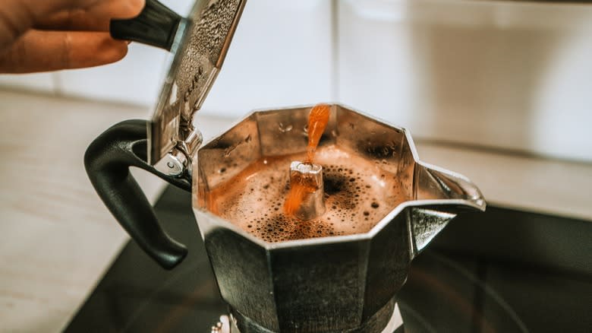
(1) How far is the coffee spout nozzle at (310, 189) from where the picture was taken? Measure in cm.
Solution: 37.5 cm
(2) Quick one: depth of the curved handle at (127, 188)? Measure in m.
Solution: 0.397 m
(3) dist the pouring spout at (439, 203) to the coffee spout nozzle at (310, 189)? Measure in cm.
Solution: 6.0 cm
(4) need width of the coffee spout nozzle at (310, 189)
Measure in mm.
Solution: 14 mm
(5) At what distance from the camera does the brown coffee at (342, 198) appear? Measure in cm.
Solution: 39.3 cm
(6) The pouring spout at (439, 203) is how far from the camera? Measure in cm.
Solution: 34.2 cm
